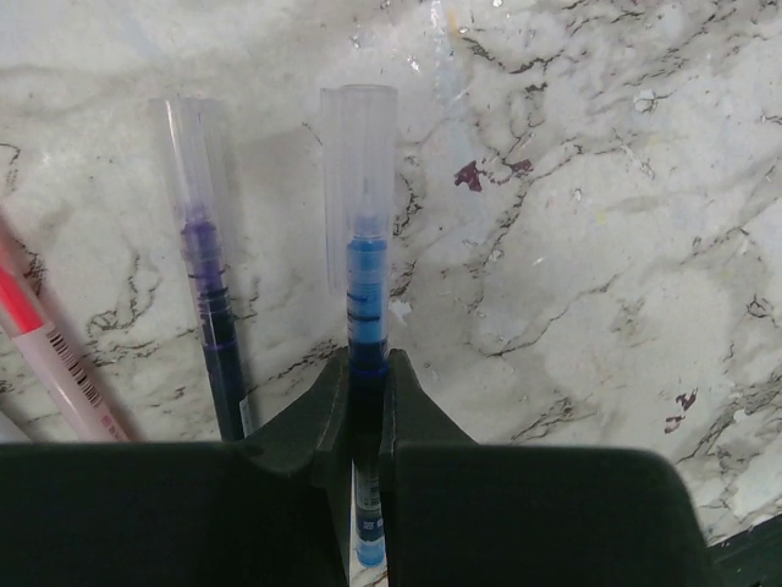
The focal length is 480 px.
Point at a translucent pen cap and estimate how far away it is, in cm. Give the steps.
Position in the image: (357, 113)
Endpoints: (325, 190), (392, 190)
Apparent span = 392 − 325 = 67 px
Real span ≈ 1.9 cm
Depth = focal length × real span ÷ apparent span = 480 × 1.9 ÷ 67 = 13.6 cm
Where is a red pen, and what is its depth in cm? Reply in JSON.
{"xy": [26, 323], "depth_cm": 12.1}
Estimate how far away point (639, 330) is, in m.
0.179
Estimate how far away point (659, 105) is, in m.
0.152
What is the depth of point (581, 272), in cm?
16.4
